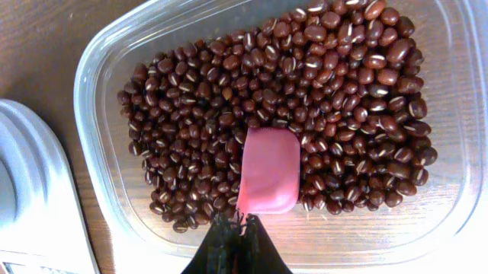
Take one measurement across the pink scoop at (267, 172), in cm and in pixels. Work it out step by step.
Real span: about 2.5 cm
Endpoints: (242, 170), (299, 175)
Span in pixels = sqrt((299 - 242)^2 + (175 - 170)^2) = 57 px
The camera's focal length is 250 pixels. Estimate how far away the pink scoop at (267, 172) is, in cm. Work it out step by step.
Distance = focal length * real span / span in pixels = 250 * 2.5 / 57 = 11.0 cm
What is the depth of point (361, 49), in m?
0.095
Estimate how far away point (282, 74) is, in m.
0.112
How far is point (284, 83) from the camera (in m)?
0.113
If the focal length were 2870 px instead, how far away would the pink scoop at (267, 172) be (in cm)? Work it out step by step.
Distance = focal length * real span / span in pixels = 2870 * 2.5 / 57 = 125.9 cm
